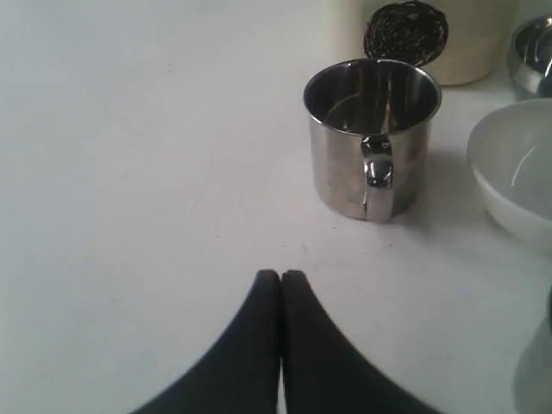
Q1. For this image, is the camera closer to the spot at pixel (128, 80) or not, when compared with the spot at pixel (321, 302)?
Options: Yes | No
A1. No

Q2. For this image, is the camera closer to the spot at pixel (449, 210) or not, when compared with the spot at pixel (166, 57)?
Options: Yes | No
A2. Yes

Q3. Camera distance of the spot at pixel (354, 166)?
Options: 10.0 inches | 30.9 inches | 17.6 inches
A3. 10.0 inches

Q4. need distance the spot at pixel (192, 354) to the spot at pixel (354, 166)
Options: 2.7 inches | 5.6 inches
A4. 5.6 inches

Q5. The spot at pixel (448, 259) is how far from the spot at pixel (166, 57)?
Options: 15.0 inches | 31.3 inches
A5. 15.0 inches

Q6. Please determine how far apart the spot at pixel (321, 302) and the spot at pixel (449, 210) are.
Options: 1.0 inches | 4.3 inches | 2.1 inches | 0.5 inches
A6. 4.3 inches

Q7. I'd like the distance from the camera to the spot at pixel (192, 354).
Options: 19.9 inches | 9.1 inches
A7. 9.1 inches

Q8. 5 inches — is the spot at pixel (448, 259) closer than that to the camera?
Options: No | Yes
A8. No

